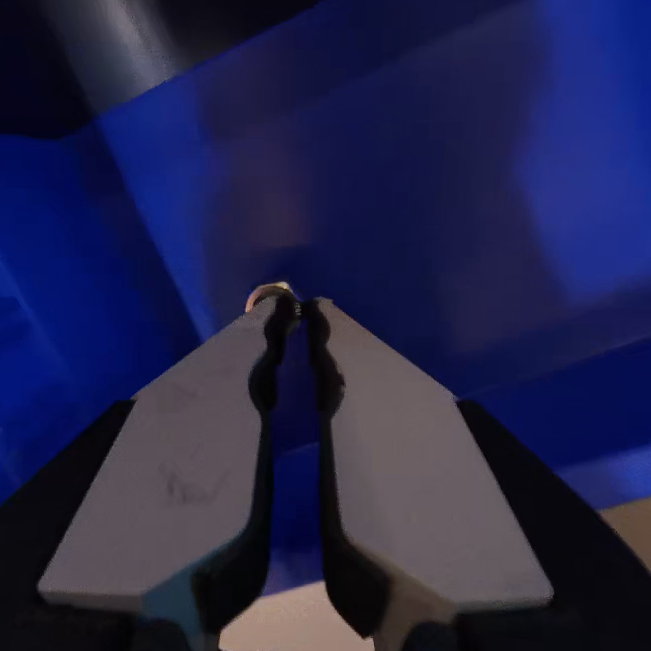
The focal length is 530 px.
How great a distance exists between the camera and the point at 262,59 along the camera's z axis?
5.99 inches

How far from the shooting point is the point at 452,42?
0.15 meters

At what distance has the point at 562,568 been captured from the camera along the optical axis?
2.66 inches

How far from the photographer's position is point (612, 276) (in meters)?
0.17

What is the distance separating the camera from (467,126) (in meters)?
0.16

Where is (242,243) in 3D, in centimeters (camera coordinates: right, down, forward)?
(-2.7, -2.6, 16.8)

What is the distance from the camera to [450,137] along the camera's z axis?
0.516 ft

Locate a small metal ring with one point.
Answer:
[269, 290]

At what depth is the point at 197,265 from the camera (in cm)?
17.0

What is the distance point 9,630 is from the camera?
2.24 inches

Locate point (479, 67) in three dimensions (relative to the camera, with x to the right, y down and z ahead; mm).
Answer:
(42, -71, 152)
